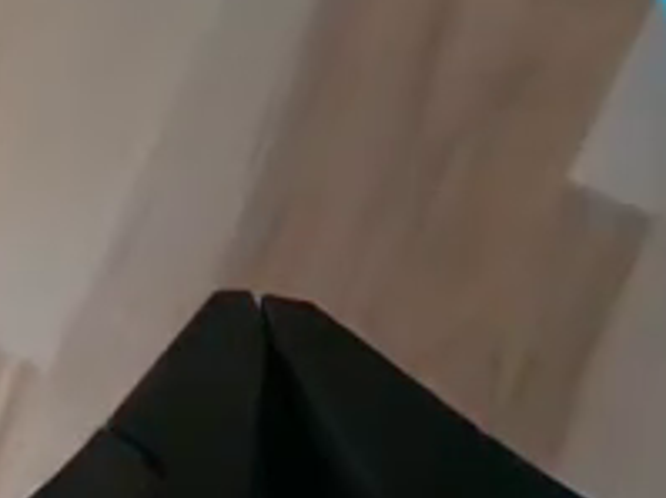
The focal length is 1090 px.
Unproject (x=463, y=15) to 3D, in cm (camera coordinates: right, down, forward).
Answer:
(1.4, -2.7, 12.5)

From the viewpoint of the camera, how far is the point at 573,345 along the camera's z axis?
0.13 m

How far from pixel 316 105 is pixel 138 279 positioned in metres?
0.03

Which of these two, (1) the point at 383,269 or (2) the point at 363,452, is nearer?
(2) the point at 363,452

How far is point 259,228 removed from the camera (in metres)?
0.13

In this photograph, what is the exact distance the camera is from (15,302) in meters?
0.13

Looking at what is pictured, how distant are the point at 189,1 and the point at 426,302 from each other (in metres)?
0.04

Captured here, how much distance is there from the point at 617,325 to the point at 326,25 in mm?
47

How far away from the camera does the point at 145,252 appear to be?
0.13m

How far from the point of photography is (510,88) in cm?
12.5

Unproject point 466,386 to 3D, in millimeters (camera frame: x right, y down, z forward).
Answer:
(14, 15, 127)

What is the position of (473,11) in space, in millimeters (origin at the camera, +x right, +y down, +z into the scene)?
(16, -27, 124)

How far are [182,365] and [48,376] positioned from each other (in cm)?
5.4

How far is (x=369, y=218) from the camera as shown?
0.13 meters

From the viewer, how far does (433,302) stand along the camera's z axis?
0.417 ft

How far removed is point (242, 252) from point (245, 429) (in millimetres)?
56

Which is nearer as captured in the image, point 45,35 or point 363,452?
point 363,452

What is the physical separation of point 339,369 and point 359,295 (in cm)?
4.1

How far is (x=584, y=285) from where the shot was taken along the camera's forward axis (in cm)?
12.5

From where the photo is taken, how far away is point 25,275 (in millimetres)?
133
